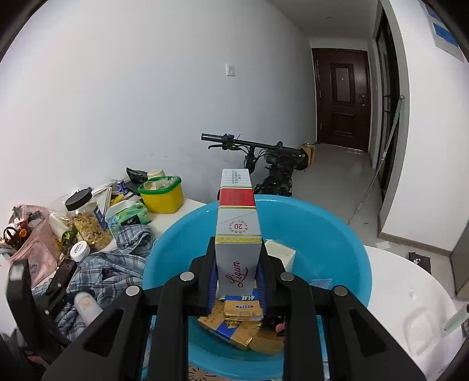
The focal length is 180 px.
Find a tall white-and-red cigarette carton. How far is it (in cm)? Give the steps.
Location: (236, 231)
Opposite edges: (215, 233), (261, 233)
Size in the image = 261 − 215 = 46 px
Physical size ≈ 2.2 cm
Depth = focal length × physical size / size in the image = 180 × 2.2 / 46 = 8.6 cm
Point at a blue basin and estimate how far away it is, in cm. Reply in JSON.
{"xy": [337, 234], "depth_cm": 27.3}
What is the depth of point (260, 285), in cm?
8.3
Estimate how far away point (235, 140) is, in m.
0.826
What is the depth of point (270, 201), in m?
0.380
